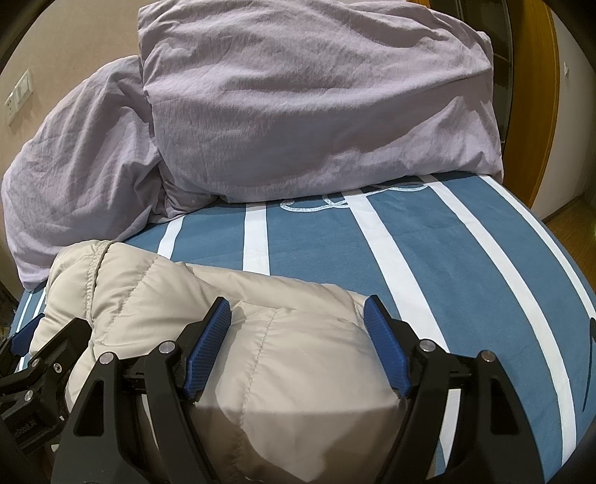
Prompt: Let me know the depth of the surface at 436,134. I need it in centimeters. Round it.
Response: Roughly 26 centimeters.

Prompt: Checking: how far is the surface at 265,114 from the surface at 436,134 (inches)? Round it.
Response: Roughly 9 inches.

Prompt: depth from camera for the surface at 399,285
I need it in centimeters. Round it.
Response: Roughly 19 centimeters.

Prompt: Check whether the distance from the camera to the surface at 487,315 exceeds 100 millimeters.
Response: Yes.

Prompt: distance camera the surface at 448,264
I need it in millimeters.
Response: Roughly 191 millimeters.

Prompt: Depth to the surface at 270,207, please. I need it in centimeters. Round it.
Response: Roughly 30 centimeters.

